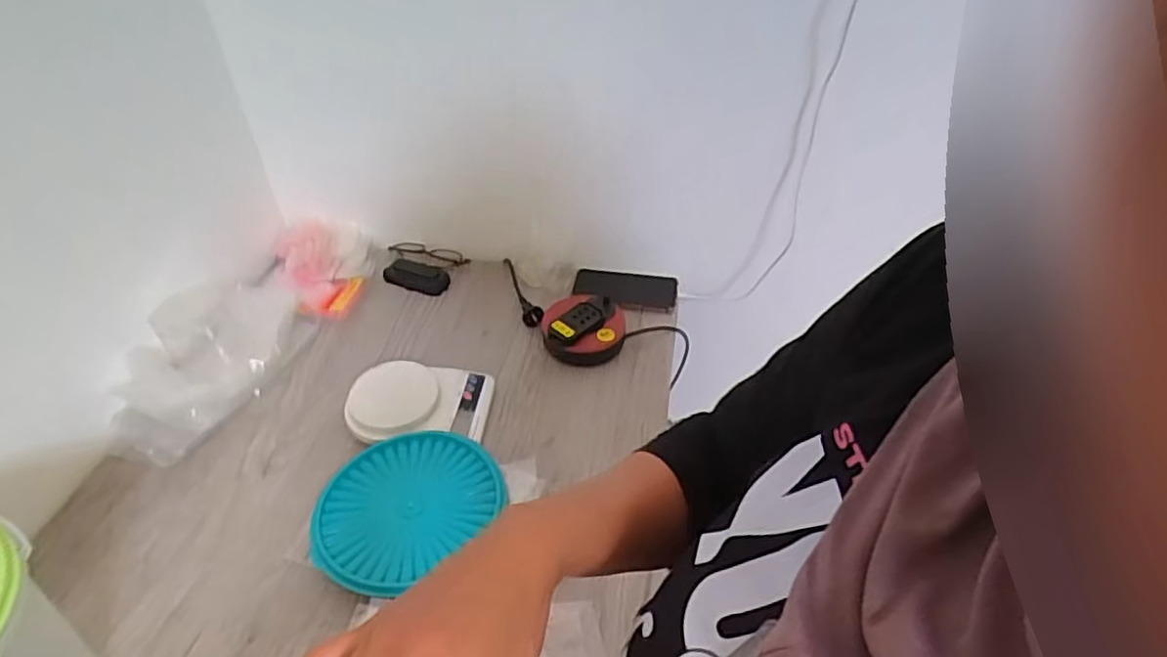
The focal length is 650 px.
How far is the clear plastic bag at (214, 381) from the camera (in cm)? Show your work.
Edges: (114, 451), (288, 286)
Real size ≈ 32.0 cm
Apparent size = √((288 − 114)² + (451 − 286)²) = 240 px
Distance = focal length × real size ÷ apparent size = 650 × 32.0 ÷ 240 = 86.7 cm
